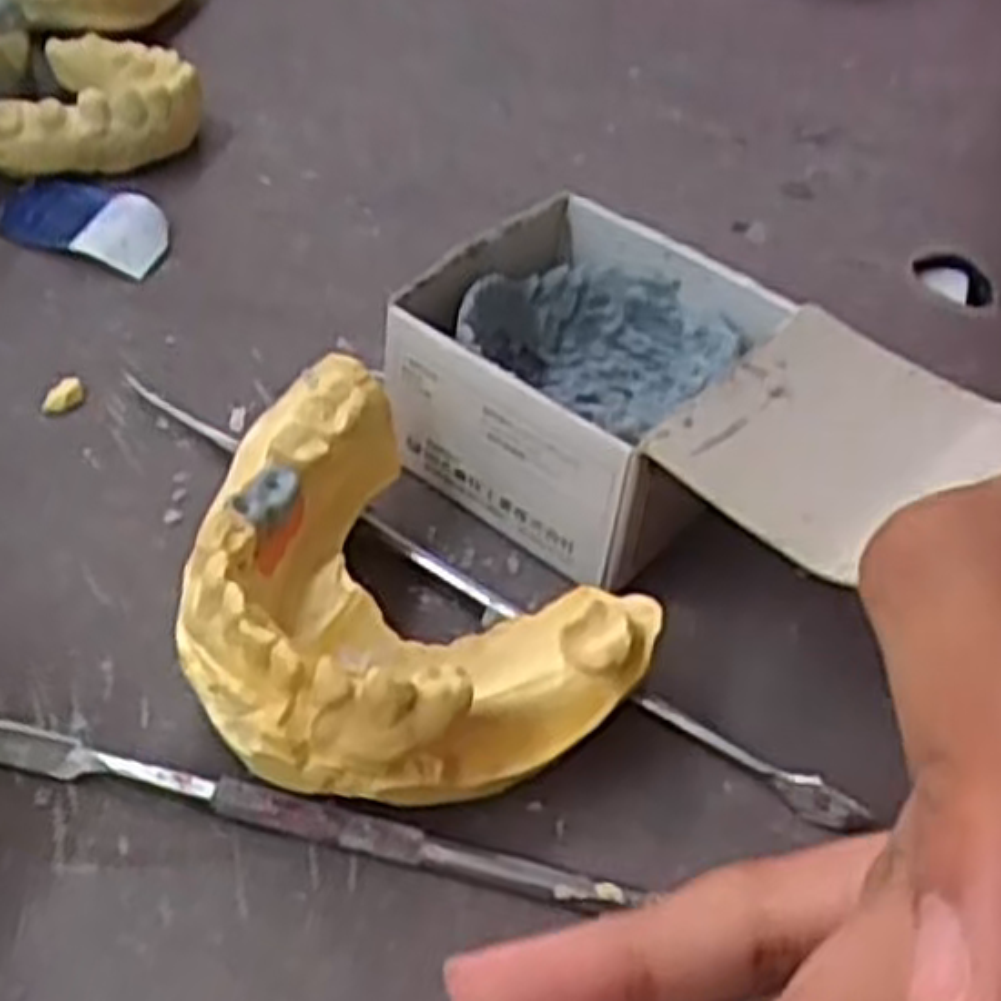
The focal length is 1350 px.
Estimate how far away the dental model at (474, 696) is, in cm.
20.5
